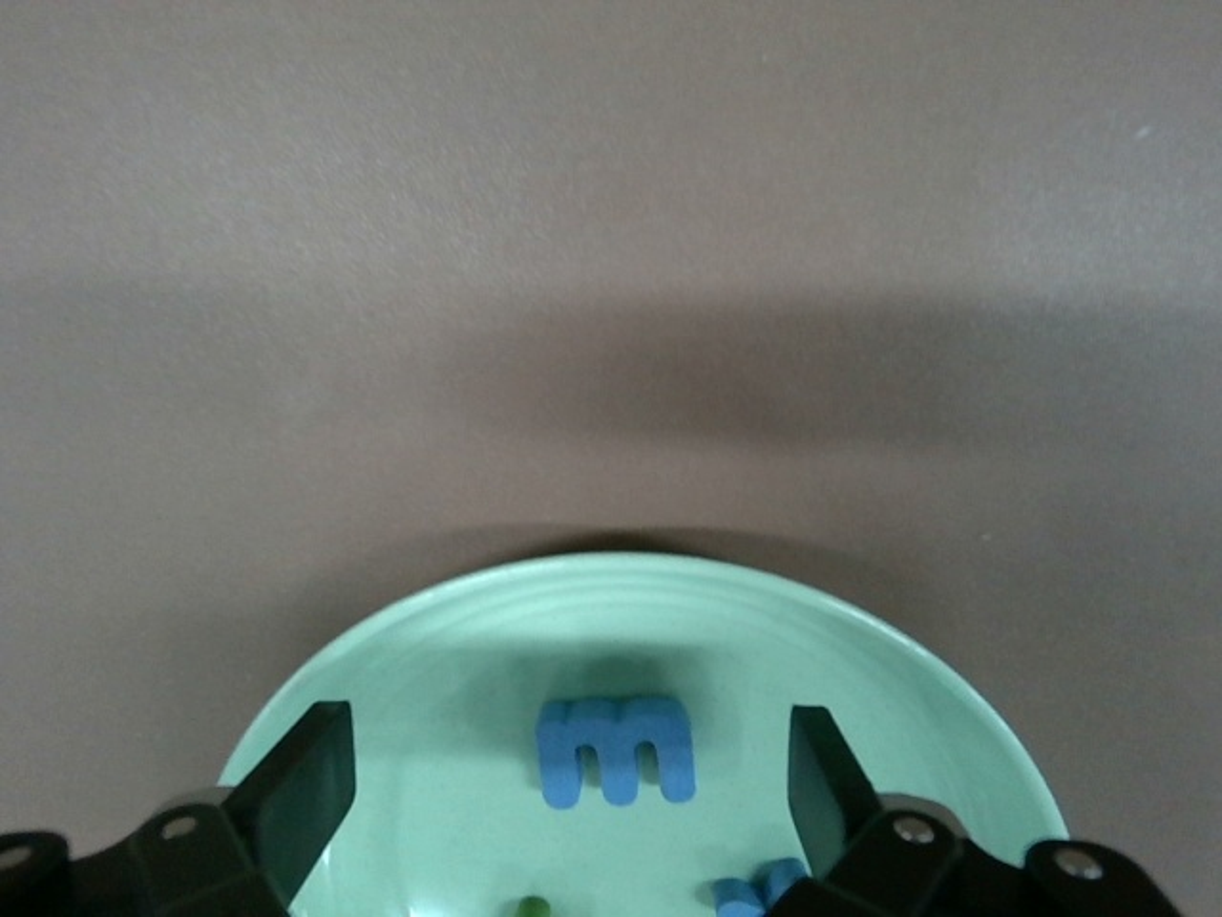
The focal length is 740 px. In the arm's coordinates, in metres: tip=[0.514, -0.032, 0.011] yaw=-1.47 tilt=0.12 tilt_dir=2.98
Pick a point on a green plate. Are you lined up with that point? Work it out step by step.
Green plate: at (459, 629)
Spot straight below the gripper: (572, 732)
Gap right in the picture ≈ -0.026 m
Gap up in the picture ≈ 0.024 m
Picture right, in the arm's axes = (cos(yaw), sin(yaw)) = (cos(-1.47), sin(-1.47)) = (0.101, -0.995)
Picture up, in the arm's axes = (-sin(yaw), cos(yaw)) = (0.995, 0.101)
Move = gap right × picture right + gap up × picture up = -0.026 × (0.101, -0.995) + 0.024 × (0.995, 0.101) = (0.021, 0.028) m
Target = tip + move = (0.514, -0.032) + (0.021, 0.028) = (0.535, -0.004) m
Length of the move = √(0.021² + 0.028²) = 0.035 m
Lined up (within 0.02 m)? 0.035 ≥ 0.02, so no
